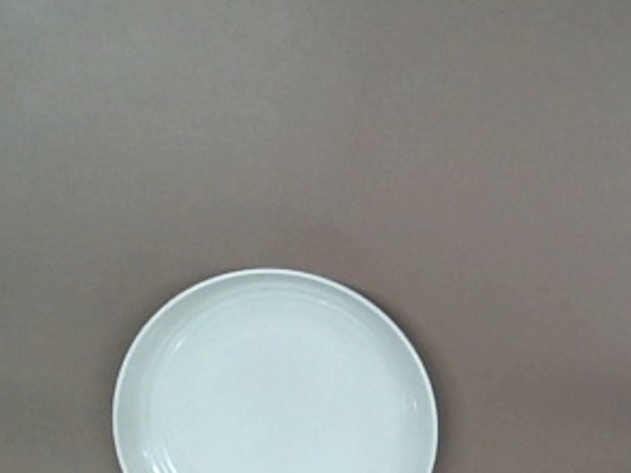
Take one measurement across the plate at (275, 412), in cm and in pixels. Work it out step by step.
Physical size ≈ 19.9 cm
Opposite edges: (113, 424), (436, 424)
Size in the image = 436 - 113 = 323 px
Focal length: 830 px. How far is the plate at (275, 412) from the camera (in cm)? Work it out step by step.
Distance = focal length · physical size / size in the image = 830 · 19.9 / 323 = 51.1 cm
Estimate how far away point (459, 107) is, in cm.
48.3
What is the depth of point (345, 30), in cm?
47.4
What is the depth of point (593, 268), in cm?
50.4
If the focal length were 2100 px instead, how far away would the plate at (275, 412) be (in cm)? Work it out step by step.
Distance = focal length · physical size / size in the image = 2100 · 19.9 / 323 = 129.4 cm
